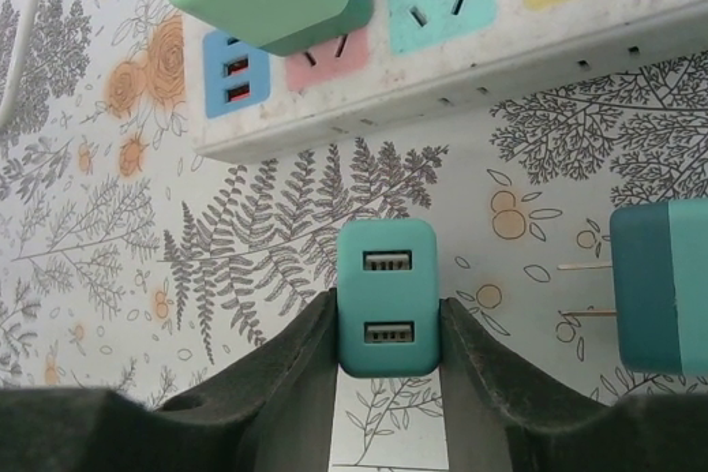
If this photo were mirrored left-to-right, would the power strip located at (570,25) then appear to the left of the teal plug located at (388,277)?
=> yes
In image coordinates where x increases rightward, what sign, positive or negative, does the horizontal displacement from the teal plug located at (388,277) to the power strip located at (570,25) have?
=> positive
